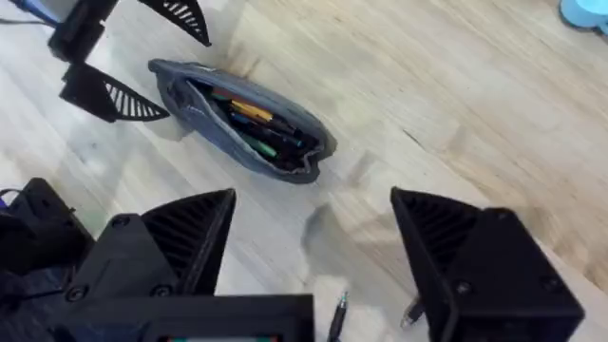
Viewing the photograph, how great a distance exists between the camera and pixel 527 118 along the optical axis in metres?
0.377

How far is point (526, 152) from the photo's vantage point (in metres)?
0.373

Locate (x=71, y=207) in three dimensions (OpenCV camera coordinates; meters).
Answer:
(-0.332, 0.058, 0.488)

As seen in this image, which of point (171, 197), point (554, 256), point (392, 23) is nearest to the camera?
point (554, 256)

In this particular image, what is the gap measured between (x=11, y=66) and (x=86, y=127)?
0.179 metres

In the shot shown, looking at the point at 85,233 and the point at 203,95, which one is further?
the point at 85,233

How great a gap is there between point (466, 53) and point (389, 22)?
0.319 feet

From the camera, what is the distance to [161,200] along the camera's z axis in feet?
1.506

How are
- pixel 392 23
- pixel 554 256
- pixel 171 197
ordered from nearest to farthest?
pixel 554 256 < pixel 392 23 < pixel 171 197

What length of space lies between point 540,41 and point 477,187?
0.580 feet

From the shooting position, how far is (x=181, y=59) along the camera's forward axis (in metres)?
0.477

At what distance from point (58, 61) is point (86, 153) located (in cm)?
15.5

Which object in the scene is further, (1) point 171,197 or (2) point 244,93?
(1) point 171,197

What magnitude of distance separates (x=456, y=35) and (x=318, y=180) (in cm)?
23.3

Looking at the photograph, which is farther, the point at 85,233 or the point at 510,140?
the point at 85,233

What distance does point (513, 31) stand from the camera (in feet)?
1.280

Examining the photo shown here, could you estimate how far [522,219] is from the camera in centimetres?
36.6

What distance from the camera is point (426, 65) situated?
1.333 feet

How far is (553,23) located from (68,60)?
1.650 feet

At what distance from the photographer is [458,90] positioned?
395 mm

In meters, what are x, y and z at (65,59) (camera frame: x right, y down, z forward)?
(-0.232, -0.102, 0.331)

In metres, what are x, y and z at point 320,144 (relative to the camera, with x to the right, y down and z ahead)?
(0.014, -0.024, 0.383)

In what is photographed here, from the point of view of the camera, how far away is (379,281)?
389 mm
